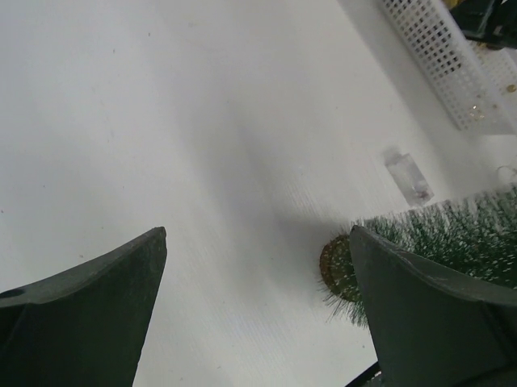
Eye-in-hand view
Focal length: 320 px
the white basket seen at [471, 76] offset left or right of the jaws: Right: 29.3 cm.
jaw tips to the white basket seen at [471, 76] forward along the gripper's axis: 32.0 cm.
